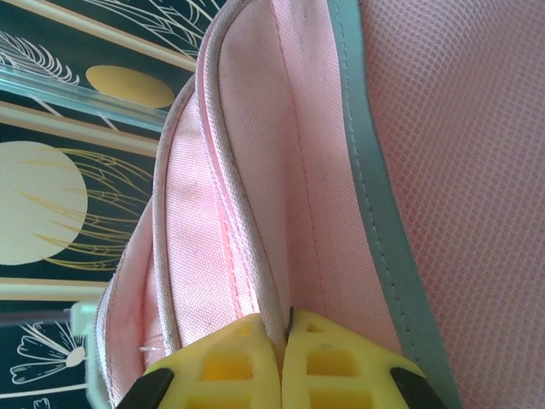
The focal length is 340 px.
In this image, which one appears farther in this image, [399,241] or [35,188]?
[35,188]

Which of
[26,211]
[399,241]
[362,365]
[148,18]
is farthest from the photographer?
[26,211]

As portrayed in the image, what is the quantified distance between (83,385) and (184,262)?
778 mm

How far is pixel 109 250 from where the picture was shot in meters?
0.756

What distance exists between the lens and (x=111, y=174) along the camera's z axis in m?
0.776

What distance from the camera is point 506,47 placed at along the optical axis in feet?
0.320

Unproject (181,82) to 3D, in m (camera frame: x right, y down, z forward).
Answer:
(-0.182, -0.253, 0.674)

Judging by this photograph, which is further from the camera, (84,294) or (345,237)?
(84,294)

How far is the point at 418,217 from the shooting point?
0.093m

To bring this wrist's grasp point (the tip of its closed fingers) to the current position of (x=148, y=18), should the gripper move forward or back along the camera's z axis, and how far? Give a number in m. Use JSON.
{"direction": "forward", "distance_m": 0.410}

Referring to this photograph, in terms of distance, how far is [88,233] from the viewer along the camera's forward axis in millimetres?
739

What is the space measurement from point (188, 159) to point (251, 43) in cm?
4.4

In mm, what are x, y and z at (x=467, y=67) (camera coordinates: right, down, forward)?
(56, -41, 96)

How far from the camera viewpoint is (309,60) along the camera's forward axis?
112mm

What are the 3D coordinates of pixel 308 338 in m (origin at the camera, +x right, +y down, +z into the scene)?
(0.008, 0.028, 0.073)

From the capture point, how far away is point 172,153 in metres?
0.122

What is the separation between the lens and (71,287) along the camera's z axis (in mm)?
711

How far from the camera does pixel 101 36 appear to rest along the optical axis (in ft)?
1.814

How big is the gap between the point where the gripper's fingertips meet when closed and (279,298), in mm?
17

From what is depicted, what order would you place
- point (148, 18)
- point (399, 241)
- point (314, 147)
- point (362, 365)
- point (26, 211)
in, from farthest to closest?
point (26, 211) > point (148, 18) > point (314, 147) > point (399, 241) > point (362, 365)

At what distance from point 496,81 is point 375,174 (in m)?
0.046

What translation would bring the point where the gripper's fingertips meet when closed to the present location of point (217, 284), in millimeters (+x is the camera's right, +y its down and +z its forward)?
(-19, -10, 13)

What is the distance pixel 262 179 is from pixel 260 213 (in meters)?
0.011

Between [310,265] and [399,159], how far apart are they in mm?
40

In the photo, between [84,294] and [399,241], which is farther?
[84,294]

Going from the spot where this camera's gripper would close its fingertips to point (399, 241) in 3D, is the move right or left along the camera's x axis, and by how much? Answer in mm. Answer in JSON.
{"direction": "right", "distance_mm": 31}

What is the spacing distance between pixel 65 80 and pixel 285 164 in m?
0.783
